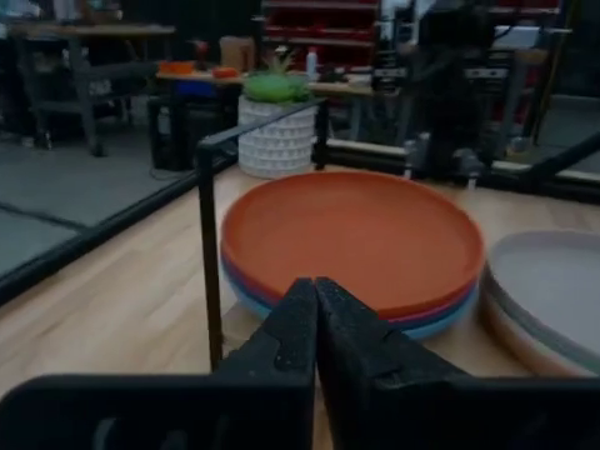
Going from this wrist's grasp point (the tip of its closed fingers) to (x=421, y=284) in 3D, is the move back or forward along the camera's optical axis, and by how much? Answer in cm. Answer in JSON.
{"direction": "forward", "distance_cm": 16.9}

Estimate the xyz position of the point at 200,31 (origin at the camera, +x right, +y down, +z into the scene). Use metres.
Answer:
(-0.897, -1.737, 3.600)

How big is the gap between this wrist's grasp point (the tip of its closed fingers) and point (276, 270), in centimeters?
17.6

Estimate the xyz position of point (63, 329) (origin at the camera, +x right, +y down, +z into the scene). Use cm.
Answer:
(-19.0, 8.4, 31.3)

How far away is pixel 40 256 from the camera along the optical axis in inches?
15.44

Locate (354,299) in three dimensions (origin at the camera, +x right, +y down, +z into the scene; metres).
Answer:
(0.012, 0.017, 0.092)

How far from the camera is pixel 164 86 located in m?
3.296

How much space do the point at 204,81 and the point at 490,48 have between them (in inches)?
103.43

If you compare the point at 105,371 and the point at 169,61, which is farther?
the point at 169,61

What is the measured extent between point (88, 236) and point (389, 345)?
439 millimetres

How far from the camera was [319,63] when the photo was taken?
3.366 metres

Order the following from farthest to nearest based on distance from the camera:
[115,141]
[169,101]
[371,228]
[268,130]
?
1. [115,141]
2. [169,101]
3. [268,130]
4. [371,228]

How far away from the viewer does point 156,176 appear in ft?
9.392

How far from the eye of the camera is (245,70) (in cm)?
312.6

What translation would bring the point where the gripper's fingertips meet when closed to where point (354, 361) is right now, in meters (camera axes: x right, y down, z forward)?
(0.004, 0.003, -0.043)

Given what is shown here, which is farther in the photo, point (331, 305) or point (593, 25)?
point (593, 25)

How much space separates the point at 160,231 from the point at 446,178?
0.486m

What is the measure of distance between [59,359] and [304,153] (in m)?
0.483

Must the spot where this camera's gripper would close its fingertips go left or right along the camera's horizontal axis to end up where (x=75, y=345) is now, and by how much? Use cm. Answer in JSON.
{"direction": "left", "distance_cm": 17.7}

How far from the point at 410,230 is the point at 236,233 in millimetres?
142

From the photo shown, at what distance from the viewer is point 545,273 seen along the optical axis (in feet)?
1.077

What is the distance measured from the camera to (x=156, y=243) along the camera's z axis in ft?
1.423

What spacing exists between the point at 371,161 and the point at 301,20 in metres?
3.207

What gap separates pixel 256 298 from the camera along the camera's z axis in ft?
0.815

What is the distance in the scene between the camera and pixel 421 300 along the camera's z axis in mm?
235

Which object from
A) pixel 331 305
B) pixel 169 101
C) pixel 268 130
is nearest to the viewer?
pixel 331 305
